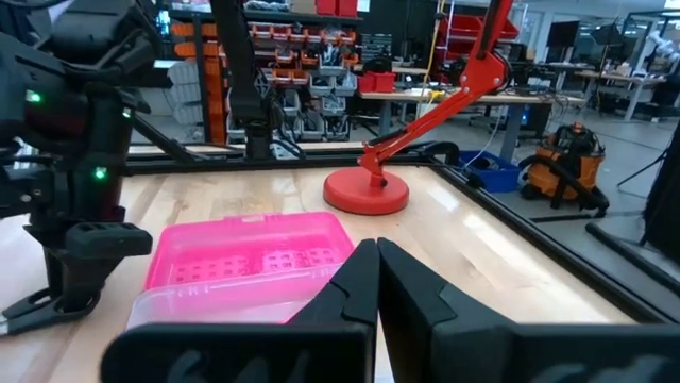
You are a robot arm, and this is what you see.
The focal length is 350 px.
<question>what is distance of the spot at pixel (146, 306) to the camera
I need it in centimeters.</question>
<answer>29.6</answer>
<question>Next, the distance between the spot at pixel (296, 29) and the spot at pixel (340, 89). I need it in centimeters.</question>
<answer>40.6</answer>
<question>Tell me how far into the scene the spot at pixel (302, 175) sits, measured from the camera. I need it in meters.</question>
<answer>0.648</answer>
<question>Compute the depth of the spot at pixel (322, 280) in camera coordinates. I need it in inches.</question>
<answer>13.8</answer>
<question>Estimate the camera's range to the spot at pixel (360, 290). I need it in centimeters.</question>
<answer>7.0</answer>
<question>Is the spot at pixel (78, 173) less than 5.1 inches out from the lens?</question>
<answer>no</answer>
